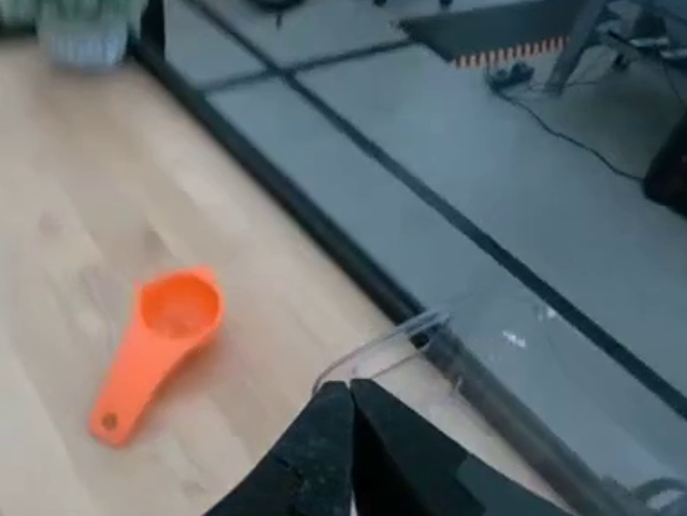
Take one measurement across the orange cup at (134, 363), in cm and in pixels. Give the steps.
True span: about 13.0 cm
Endpoints: (89, 419), (209, 271)
Apparent span = sqrt((209 - 89)^2 + (419 - 271)^2) = 191 px
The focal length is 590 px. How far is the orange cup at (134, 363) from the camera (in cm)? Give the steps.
Distance = focal length * true span / apparent span = 590 * 13.0 / 191 = 40.2 cm
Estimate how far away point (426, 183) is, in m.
2.064
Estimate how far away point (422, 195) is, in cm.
201.9
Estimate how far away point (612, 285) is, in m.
1.832
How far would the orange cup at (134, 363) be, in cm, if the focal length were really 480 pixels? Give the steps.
Distance = focal length * true span / apparent span = 480 * 13.0 / 191 = 32.7 cm
